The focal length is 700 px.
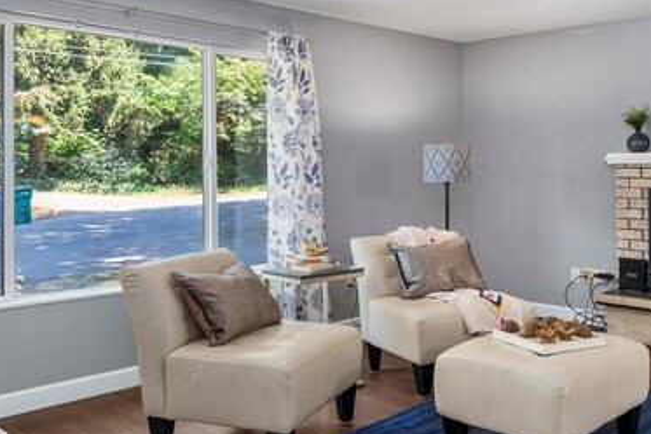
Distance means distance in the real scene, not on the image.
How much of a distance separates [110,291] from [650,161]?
3914 millimetres

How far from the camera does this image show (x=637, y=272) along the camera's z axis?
5181mm

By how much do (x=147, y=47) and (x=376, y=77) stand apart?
2.06 m

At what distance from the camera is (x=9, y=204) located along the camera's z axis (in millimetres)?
3947

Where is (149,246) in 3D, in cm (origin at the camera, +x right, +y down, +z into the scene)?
(-113, 18, 459)

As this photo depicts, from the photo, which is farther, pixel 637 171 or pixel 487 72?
pixel 487 72

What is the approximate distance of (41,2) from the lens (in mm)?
3930

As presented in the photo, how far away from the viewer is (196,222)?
4789mm

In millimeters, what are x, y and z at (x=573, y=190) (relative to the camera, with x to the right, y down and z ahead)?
(2089, -222, 5821)

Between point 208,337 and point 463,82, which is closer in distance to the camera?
point 208,337

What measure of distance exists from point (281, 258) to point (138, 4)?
6.40 ft

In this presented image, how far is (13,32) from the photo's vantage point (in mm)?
3886

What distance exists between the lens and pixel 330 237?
547 centimetres

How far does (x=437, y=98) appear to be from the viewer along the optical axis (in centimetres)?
637

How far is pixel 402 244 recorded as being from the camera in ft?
15.2

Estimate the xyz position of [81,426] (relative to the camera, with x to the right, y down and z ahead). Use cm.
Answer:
(-124, 106, 371)

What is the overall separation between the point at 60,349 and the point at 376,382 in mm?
1836

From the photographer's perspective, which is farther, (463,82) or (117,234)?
(463,82)

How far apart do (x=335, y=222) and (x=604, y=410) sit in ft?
9.47

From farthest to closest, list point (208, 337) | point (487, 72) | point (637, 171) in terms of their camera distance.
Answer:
point (487, 72)
point (637, 171)
point (208, 337)

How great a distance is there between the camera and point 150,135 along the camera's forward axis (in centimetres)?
454

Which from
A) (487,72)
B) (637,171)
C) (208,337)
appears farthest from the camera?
(487,72)

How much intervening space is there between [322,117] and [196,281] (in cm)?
238
